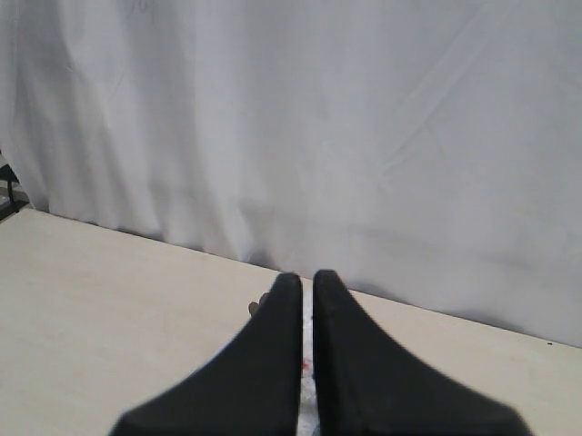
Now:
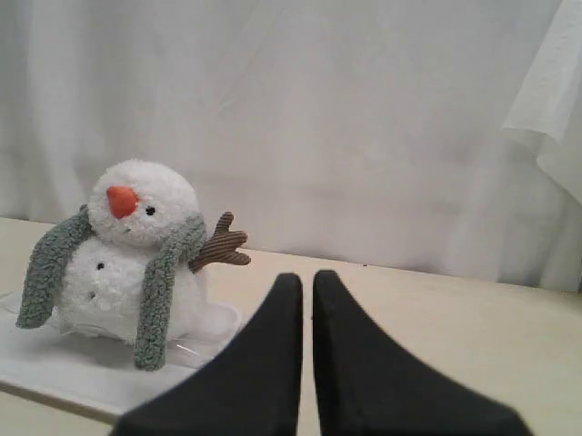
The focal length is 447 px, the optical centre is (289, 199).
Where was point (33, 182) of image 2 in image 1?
[205, 219]
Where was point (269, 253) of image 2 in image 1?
[429, 312]
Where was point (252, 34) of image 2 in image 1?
[431, 94]
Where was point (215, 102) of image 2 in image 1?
[380, 163]
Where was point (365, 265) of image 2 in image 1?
[550, 343]
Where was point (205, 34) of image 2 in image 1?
[373, 93]
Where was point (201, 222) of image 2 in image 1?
hidden
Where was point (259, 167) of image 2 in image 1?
[428, 230]
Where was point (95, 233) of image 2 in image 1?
hidden
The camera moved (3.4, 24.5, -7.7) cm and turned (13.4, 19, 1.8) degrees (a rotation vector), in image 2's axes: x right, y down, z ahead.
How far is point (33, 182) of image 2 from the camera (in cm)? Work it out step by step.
Same point in image 1: (205, 219)
Lens distortion: small
Corrected for the turn = (205, 219) rotated by (-13.4, -19, -1.8) degrees = (29, 344)
Parallax in y = 344 - 182 = 162 px
Pixels from centre = 344 - 199 = 145 px
Depth = (focal length × move down - pixels from centre × move ahead) / parallax = (447 × 24.5 - 145 × (-7.7)) / 162 = (10951.5 - (-1116.5)) / 162 = 12068 / 162 = 74.5 cm
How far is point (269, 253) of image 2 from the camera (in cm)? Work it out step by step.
Same point in image 1: (429, 312)
Lens distortion: small
Corrected for the turn = (429, 312) rotated by (-13.4, -19, -1.8) degrees = (286, 422)
Parallax in y = 422 - 253 = 169 px
Pixels from centre = 422 - 199 = 223 px
Depth = (focal length × move down - pixels from centre × move ahead) / parallax = (447 × 24.5 - 223 × (-7.7)) / 169 = (10951.5 - (-1717.1)) / 169 = 12668.6 / 169 = 75.0 cm
